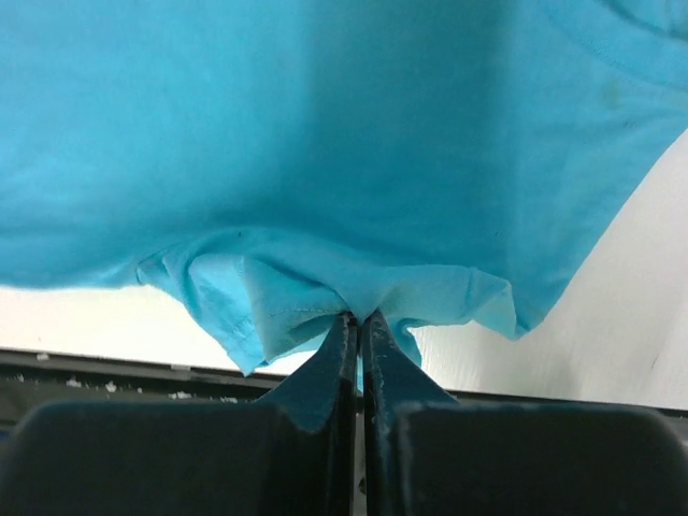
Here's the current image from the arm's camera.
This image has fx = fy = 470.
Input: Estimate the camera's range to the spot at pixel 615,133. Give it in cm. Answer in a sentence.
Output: The spot at pixel 615,133 is at a depth of 20 centimetres.
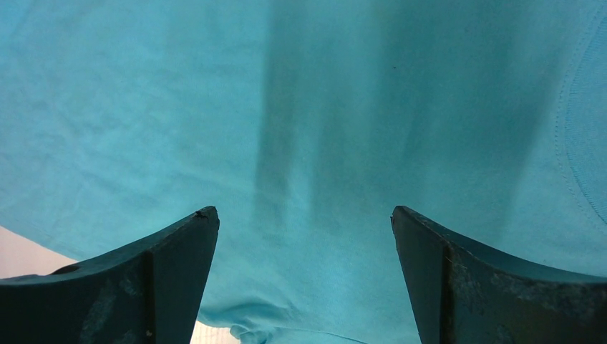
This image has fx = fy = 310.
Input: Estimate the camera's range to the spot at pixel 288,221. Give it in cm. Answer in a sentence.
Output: The spot at pixel 288,221 is at a depth of 20 centimetres.
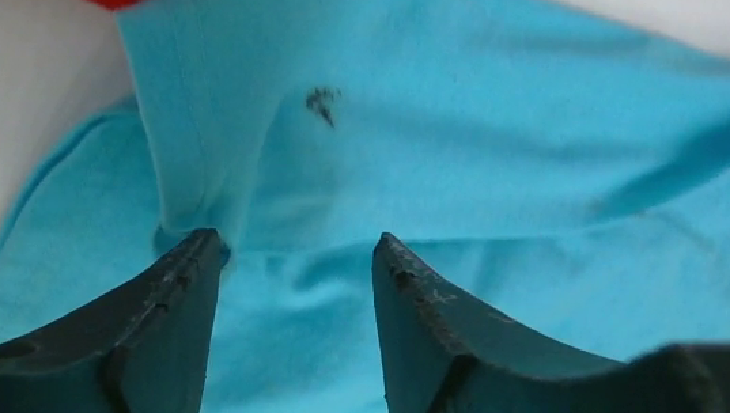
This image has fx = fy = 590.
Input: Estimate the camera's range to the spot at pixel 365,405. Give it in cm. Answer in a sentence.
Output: The spot at pixel 365,405 is at a depth of 22 centimetres.
